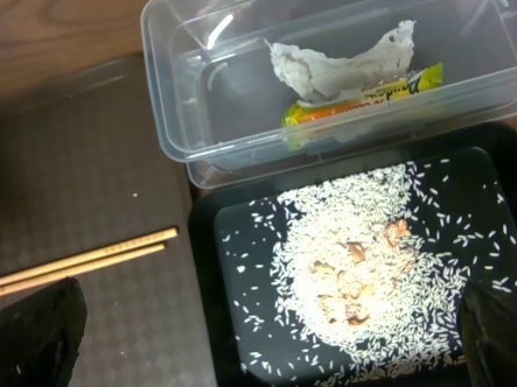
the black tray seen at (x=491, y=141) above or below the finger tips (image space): above
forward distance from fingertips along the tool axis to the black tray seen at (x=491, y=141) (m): 0.224
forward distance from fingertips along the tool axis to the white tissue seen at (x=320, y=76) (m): 0.264
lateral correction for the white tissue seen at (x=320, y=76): right
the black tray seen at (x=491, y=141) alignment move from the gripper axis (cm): right 18.5; down 3.2
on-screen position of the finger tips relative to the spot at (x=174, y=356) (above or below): above
